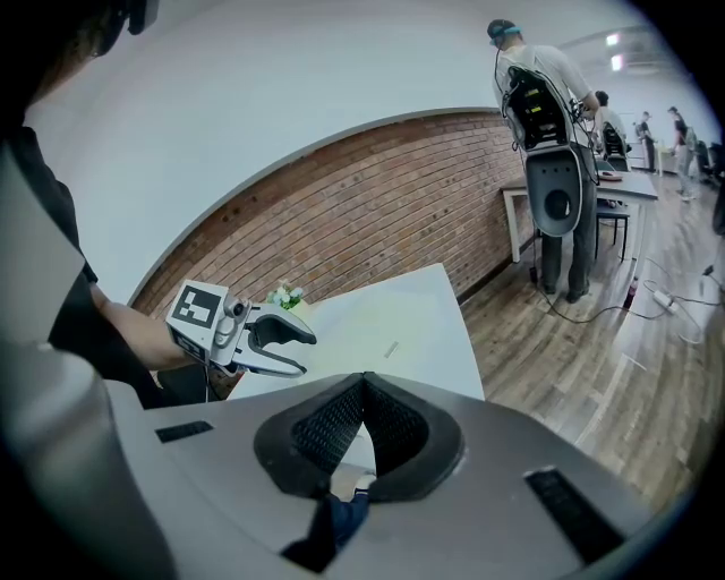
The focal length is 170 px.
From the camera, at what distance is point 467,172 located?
102.6 cm

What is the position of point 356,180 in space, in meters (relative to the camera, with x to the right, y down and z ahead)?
(-0.044, -0.623, 0.874)

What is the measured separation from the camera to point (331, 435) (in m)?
0.067

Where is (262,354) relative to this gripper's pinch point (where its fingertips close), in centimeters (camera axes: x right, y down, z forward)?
(-12.9, 3.1, 9.6)

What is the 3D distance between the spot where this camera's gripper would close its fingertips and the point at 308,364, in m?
0.445

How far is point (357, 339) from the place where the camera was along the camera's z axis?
48.2 centimetres

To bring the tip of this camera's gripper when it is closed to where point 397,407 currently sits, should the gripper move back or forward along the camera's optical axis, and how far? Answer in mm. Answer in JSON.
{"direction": "back", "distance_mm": 39}

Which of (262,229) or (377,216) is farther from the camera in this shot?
(377,216)

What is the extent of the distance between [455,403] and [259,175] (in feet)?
3.270

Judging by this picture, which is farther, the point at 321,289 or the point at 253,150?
the point at 321,289

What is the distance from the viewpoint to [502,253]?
4.546 feet

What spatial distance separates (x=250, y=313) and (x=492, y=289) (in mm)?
1720

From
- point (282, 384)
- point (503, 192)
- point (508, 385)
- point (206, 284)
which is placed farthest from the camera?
point (503, 192)

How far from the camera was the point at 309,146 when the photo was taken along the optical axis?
0.656m

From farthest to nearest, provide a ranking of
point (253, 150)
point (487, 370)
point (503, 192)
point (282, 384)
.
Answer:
point (503, 192)
point (487, 370)
point (253, 150)
point (282, 384)

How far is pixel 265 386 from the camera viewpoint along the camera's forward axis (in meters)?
0.478

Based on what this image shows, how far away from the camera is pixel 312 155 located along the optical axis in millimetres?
765

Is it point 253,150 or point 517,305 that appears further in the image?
point 517,305

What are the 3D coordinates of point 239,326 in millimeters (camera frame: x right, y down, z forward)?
(-174, 51, 208)

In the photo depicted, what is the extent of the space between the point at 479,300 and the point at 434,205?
2.885ft

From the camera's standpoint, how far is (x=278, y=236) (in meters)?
0.861

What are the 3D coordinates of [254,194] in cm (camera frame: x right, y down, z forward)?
(-58.2, -51.3, 75.2)

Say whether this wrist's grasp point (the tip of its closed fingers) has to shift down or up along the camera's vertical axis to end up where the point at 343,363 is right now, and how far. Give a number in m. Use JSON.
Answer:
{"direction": "down", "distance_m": 0.136}

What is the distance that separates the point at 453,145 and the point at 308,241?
1.225 meters

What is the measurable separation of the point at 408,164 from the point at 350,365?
113.8 centimetres

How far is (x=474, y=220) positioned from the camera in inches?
46.00

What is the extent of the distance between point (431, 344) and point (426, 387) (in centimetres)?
30.2
